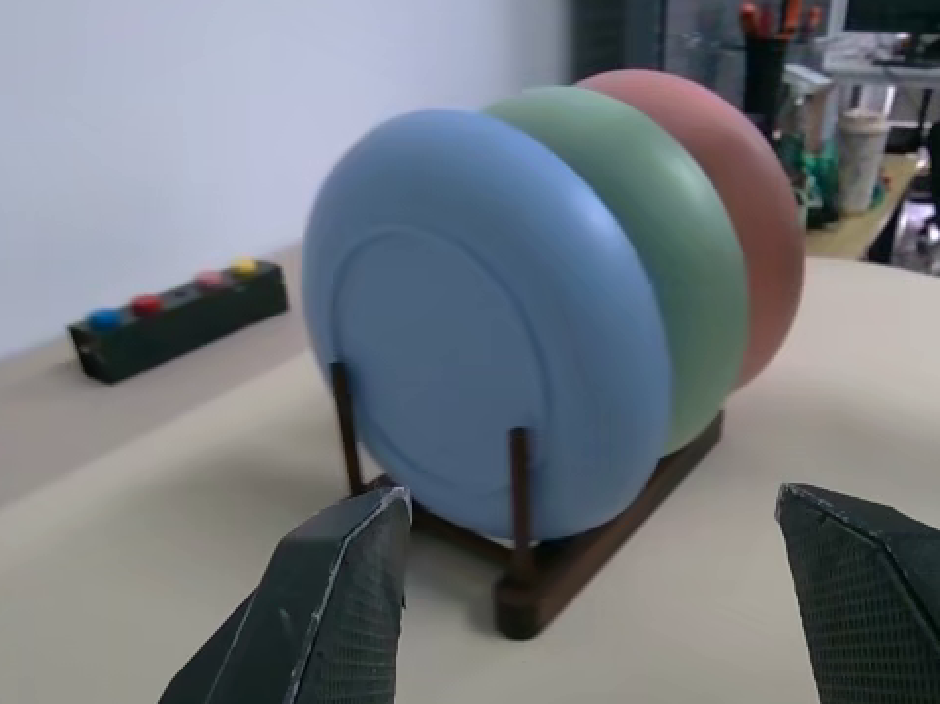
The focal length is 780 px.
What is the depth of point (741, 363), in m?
0.338
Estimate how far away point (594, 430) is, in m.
0.272
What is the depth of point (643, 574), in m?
0.329
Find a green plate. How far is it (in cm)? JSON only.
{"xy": [643, 174], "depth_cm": 28.4}
